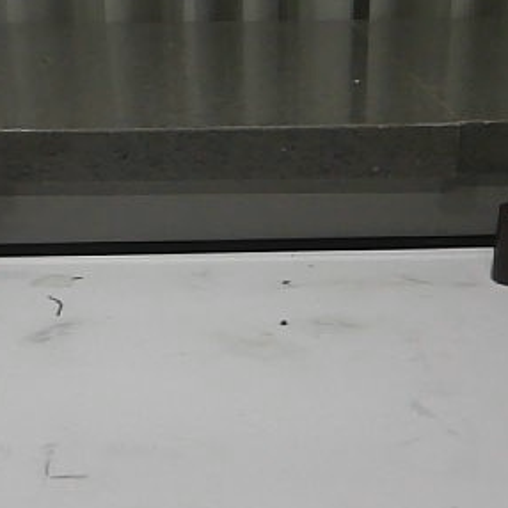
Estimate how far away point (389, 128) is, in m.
0.618
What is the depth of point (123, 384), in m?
0.484
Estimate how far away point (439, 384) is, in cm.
47.6
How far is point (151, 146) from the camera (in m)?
0.620
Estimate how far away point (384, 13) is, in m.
1.213
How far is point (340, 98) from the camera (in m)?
1.254
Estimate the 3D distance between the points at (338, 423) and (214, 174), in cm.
25.3
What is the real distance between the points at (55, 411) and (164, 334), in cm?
10.4
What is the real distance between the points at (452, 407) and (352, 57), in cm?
91.1
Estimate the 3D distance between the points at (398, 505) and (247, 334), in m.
0.183
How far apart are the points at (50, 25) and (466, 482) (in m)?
1.038
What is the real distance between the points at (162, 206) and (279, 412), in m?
0.255
